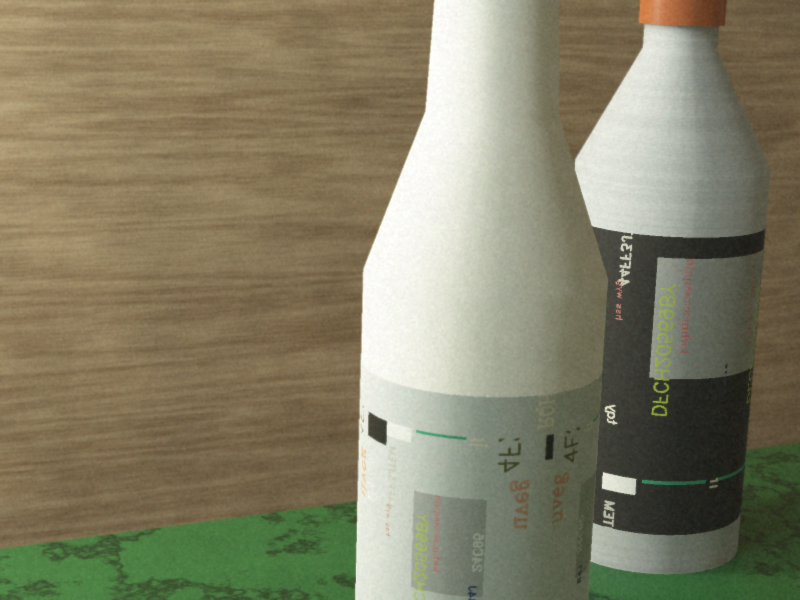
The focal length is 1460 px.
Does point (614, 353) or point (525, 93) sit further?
point (614, 353)

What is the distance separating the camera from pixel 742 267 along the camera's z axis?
51.0 centimetres

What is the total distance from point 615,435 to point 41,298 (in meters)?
0.424

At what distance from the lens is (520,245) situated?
0.334 metres

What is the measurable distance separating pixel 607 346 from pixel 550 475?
0.177m

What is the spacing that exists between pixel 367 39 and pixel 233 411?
241 mm

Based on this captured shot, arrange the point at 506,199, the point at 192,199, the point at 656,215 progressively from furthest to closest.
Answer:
the point at 192,199 > the point at 656,215 > the point at 506,199

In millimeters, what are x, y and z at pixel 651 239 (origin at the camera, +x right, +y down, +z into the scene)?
(86, -21, 501)

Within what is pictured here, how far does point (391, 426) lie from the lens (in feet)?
1.143

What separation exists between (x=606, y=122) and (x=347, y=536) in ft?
0.596

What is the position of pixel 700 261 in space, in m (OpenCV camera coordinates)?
(0.103, -0.013, 0.502)

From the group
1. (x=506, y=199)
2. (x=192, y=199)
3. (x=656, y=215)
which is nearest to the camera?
(x=506, y=199)

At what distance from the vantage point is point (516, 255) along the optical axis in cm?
33.3

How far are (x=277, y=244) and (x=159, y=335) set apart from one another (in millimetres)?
90

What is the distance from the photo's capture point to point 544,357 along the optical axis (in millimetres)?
338

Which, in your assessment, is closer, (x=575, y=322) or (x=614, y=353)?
(x=575, y=322)

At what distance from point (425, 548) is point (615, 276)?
189 millimetres

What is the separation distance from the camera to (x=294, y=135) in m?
0.877

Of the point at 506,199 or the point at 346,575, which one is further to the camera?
the point at 346,575

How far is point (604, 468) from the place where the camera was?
526 mm

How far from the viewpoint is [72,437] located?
860 mm

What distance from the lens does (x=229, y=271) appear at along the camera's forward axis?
2.882 ft

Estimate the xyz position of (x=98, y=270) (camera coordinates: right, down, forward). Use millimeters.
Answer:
(-174, -17, 845)
